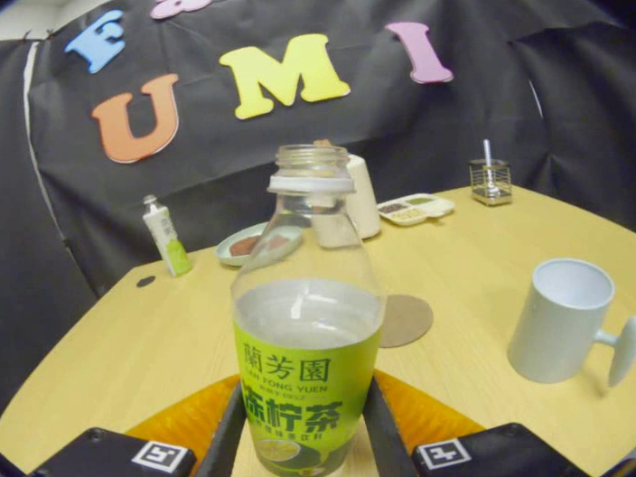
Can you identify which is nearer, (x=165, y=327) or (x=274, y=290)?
(x=274, y=290)

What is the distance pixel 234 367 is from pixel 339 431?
213 mm

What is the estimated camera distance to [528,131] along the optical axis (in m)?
0.78

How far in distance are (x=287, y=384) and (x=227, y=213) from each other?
2.521 ft

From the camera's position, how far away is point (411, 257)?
0.45 m

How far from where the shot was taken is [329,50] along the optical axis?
27.21 inches

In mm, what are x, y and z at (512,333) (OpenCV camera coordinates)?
(195, 103, 225)

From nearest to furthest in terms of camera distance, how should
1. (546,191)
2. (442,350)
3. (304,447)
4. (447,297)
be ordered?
(304,447) < (442,350) < (447,297) < (546,191)

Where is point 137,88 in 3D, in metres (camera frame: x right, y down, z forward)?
(-0.554, -0.562, 0.658)

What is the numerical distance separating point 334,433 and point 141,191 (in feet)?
2.90

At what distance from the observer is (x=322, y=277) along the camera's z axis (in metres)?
0.10

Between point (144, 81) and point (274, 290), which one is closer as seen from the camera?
point (274, 290)

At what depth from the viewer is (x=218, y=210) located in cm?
79.7

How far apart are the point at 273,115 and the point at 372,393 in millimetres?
805

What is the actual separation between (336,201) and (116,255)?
3.129 feet

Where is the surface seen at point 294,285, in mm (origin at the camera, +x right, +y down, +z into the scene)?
(-8, 18, 96)

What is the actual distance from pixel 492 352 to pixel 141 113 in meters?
1.01

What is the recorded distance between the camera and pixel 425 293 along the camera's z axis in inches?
13.38

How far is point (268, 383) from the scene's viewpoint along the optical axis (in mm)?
92

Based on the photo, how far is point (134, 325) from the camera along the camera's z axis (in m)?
0.41

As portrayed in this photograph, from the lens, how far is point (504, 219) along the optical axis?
0.52m

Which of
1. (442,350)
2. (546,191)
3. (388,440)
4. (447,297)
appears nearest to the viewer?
(388,440)
